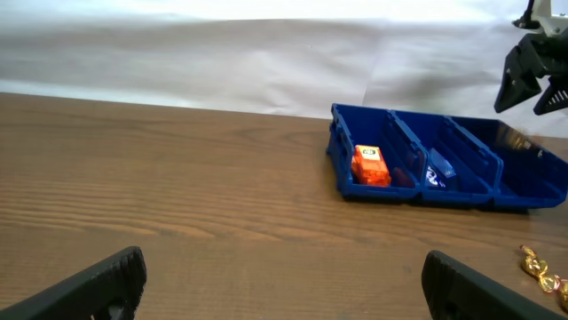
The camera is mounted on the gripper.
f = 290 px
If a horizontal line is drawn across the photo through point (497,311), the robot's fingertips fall above it.
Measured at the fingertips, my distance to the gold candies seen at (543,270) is 14.6 inches.
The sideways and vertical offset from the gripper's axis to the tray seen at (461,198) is 9.1 inches to the right and 5.6 inches down.
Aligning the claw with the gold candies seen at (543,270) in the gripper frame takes 11.0 inches to the right and 6.7 inches down.
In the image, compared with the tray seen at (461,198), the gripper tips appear lower.
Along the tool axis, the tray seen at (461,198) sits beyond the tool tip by 10.5 inches.
